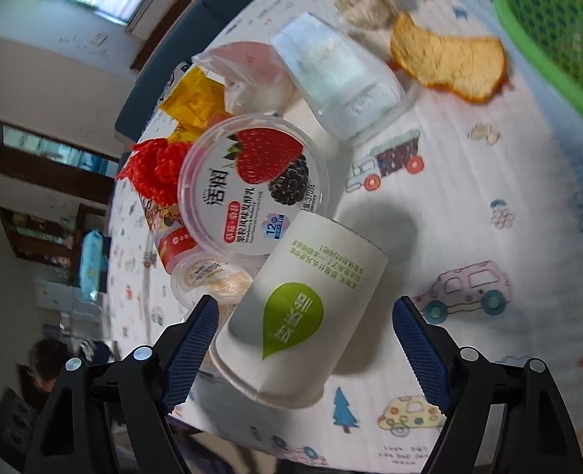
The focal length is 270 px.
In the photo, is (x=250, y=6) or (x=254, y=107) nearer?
(x=254, y=107)

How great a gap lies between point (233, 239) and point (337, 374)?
0.11m

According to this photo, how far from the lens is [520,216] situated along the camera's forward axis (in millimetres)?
100

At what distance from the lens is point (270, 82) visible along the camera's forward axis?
20.3cm

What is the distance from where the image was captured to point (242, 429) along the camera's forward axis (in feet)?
0.67

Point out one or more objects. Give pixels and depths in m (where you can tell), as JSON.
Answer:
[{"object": "yellow packet", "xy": [194, 96], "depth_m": 0.212}, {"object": "bread slice", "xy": [445, 62], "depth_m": 0.122}, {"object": "green leaf", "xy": [302, 308], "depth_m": 0.116}, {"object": "person", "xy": [47, 364]}, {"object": "clear container", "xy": [337, 84]}, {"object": "small pudding cup", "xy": [207, 278], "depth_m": 0.200}]

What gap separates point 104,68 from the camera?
1.11 metres

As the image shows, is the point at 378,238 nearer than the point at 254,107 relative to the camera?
Yes

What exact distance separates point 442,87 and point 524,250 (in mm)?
109

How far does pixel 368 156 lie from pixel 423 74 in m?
0.07

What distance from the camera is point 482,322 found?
10.7cm

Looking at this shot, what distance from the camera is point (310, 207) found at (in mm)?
173

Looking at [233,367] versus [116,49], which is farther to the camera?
[116,49]

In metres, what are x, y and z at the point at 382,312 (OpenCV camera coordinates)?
(0.054, 0.045, 0.147)

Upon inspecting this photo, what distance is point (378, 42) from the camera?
0.18 meters

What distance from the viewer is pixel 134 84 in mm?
1282

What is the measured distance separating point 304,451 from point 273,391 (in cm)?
11.1

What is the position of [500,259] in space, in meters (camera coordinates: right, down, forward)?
(0.107, 0.013, 0.106)
